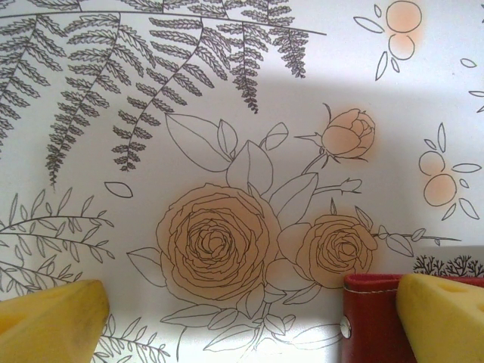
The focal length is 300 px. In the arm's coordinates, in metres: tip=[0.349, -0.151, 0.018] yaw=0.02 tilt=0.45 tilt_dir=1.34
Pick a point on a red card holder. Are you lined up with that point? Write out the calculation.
Red card holder: at (372, 328)
Going straight down, the gripper lands at: (248, 284)
Gap right in the image ~ 0.039 m
Gap up in the image ~ -0.013 m
Image right, in the arm's axes = (cos(yaw), sin(yaw)) = (cos(0.02), sin(0.02)) = (1.000, 0.020)
Image up, in the arm's axes = (-sin(yaw), cos(yaw)) = (-0.020, 1.000)
Move = gap right * image right + gap up * image up = 0.039 * (1.000, 0.020) + (-0.013) * (-0.020, 1.000) = (0.039, -0.012) m
Goal = tip + move = (0.349, -0.151) + (0.039, -0.012) = (0.388, -0.163) m
Length of the move = sqrt(0.039**2 + (-0.012)**2) = 0.041 m
Lined up (within 0.02 m)? 0.041 >= 0.02, so no
